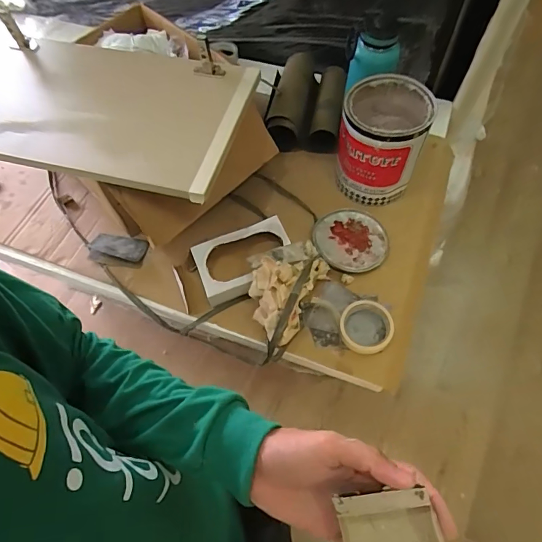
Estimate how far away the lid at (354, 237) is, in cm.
85.2
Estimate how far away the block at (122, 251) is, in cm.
86.0
